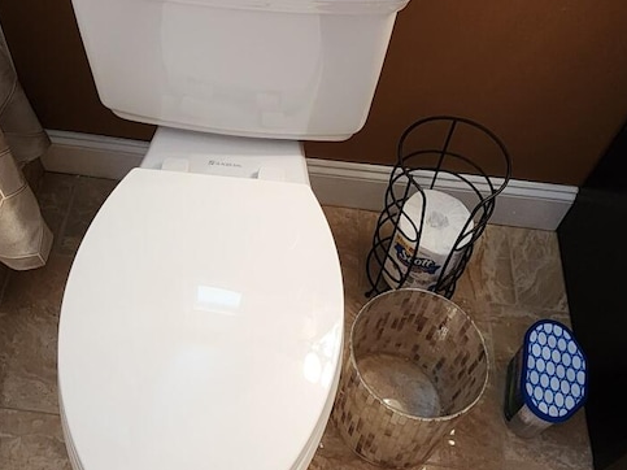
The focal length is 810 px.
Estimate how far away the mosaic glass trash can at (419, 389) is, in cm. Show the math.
Endpoints: (408, 289), (408, 469)
Real size ≈ 28.7 cm
Size in pixels = 469 - 289 = 180 px
Depth = focal length × real size / size in pixels = 810 × 28.7 / 180 = 129.2 cm
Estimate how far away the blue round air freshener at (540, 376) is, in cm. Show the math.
Endpoints: (545, 319), (545, 430)
Real size ≈ 17.3 cm
Size in pixels = 430 - 319 = 111 px
Depth = focal length × real size / size in pixels = 810 × 17.3 / 111 = 126.2 cm
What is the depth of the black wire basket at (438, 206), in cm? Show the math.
Endpoints: (466, 118), (418, 286)
Real size ≈ 29.4 cm
Size in pixels = √((466 - 418)² + (286 - 118)²) = 175 px
Depth = focal length × real size / size in pixels = 810 × 29.4 / 175 = 136.1 cm
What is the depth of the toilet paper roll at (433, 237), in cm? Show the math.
Endpoints: (449, 193), (392, 287)
Real size ≈ 17.7 cm
Size in pixels = √((449 - 392)² + (287 - 193)²) = 110 px
Depth = focal length × real size / size in pixels = 810 × 17.7 / 110 = 130.3 cm
